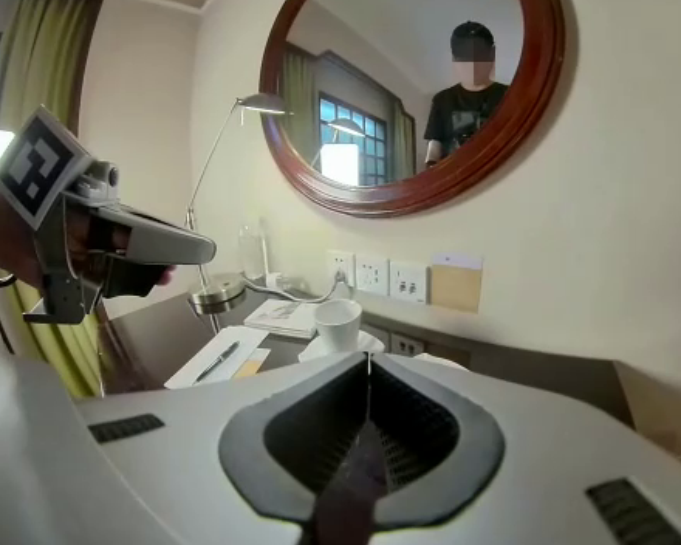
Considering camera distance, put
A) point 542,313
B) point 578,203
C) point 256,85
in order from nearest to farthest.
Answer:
point 578,203, point 542,313, point 256,85

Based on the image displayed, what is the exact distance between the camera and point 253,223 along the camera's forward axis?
33.26 inches

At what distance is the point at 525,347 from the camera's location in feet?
1.231

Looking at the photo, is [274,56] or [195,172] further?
[195,172]

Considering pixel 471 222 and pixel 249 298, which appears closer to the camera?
pixel 471 222

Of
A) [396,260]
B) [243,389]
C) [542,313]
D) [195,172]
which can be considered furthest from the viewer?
[195,172]

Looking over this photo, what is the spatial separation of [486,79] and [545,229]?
280 millimetres

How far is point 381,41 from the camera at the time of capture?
344 millimetres

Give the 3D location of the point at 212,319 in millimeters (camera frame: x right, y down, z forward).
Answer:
(-335, 130, 594)

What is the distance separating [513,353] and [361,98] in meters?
0.614

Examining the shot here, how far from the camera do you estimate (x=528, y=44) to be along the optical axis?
0.622 ft

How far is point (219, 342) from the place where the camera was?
0.499 meters

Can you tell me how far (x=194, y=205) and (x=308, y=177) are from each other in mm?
1019

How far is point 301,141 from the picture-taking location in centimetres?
56.9

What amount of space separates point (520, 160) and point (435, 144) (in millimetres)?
154

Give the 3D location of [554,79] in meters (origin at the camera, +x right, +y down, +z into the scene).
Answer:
(0.327, -0.288, 0.192)

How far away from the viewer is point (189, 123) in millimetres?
1045

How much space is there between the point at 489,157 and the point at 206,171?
1.203 meters

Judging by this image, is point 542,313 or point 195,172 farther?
point 195,172

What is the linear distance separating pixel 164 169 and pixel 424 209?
1.335m

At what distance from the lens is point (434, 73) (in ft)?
1.023

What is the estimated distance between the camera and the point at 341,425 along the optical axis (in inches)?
3.86

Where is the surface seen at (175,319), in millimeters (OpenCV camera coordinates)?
(-451, 140, 591)
